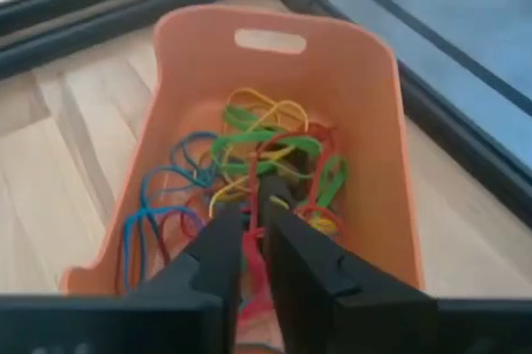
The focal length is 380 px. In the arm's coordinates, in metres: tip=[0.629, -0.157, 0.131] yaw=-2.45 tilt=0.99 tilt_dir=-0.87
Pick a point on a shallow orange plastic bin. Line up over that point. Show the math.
Shallow orange plastic bin: at (337, 77)
Going straight down, the gripper lands at: (235, 329)
Gap right in the image ≈ 0.072 m
Gap up in the image ≈ 0.147 m
Image right, in the arm's axes = (cos(yaw), sin(yaw)) = (cos(-2.45), sin(-2.45)) = (-0.770, -0.638)
Image up, in the arm's axes = (-sin(yaw), cos(yaw)) = (0.638, -0.770)
Move = gap right * image right + gap up * image up = 0.072 * (-0.770, -0.638) + 0.147 * (0.638, -0.770) = (0.038, -0.159) m
Target = tip + move = (0.629, -0.157) + (0.038, -0.159) = (0.667, -0.316) m
Length of the move = sqrt(0.038^2 + (-0.159)^2) = 0.163 m
Lined up before moving (within 0.02 m)? 0.163 >= 0.02, so no
